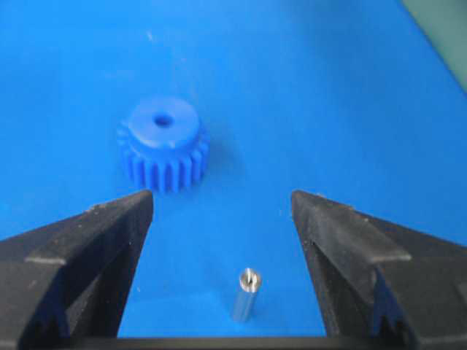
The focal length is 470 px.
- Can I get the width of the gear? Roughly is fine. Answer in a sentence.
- The gear is approximately 6 cm in width.
